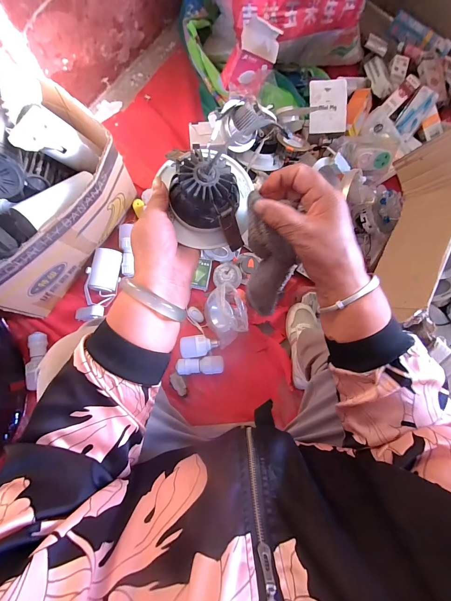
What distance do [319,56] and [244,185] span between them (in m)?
0.90

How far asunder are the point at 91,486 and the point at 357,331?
0.882 ft

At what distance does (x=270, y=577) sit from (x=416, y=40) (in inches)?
60.13

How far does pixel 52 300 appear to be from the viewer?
731mm

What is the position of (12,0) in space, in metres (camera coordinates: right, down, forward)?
(-0.430, -0.605, 0.556)

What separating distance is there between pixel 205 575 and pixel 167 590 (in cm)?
2.8

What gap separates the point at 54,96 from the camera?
0.59 m

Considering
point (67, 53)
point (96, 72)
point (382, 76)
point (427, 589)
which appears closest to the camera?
point (427, 589)

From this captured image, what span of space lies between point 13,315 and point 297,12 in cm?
109.6

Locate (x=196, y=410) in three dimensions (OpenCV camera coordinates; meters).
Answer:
(-0.080, 0.307, 0.768)

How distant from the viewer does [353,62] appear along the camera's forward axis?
92.7 centimetres

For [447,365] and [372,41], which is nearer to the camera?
[447,365]

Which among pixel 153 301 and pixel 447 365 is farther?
pixel 447 365

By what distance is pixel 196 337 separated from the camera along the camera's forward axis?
0.75 meters

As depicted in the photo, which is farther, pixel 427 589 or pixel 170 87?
pixel 170 87

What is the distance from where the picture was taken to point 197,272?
0.78m

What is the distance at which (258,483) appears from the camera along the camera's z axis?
0.759 ft

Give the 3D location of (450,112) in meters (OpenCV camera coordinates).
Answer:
(0.736, -0.614, 0.903)

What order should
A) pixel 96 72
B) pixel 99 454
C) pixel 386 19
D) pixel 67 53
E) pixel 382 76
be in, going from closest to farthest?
pixel 99 454
pixel 67 53
pixel 96 72
pixel 382 76
pixel 386 19

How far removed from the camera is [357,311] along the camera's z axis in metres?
0.26

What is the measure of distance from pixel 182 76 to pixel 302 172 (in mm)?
922

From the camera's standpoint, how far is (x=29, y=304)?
0.67m

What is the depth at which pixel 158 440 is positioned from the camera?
37.8 cm
